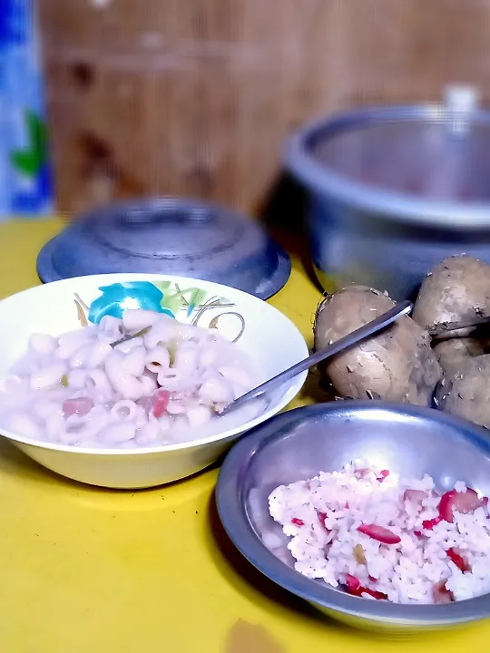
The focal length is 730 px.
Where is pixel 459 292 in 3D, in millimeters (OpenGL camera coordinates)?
(179, 28, -611)

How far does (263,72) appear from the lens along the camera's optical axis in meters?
0.98

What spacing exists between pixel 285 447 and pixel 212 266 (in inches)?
11.9

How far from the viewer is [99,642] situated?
43cm

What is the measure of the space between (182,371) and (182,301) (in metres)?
0.11

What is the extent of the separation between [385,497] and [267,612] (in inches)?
4.6

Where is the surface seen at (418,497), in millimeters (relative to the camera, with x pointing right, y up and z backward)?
(118, -116, -497)

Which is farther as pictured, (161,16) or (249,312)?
(161,16)

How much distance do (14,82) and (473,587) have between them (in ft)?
3.20

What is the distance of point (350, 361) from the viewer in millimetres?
547

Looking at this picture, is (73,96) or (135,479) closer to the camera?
(135,479)

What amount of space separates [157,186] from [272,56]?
0.24 metres

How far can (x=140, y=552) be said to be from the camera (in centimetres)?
49

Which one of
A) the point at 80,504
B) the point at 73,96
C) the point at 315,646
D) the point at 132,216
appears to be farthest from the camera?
the point at 73,96

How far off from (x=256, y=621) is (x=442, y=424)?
189 millimetres

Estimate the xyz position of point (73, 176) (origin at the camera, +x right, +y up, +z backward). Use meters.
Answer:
(-0.26, 0.23, -1.10)

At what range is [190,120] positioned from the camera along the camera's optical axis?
1.02 metres

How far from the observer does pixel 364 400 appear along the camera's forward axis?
0.54m

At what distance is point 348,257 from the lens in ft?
2.37

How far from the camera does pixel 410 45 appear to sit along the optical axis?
948 millimetres

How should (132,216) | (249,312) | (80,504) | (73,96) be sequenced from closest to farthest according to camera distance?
1. (80,504)
2. (249,312)
3. (132,216)
4. (73,96)

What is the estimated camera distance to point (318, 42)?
96cm
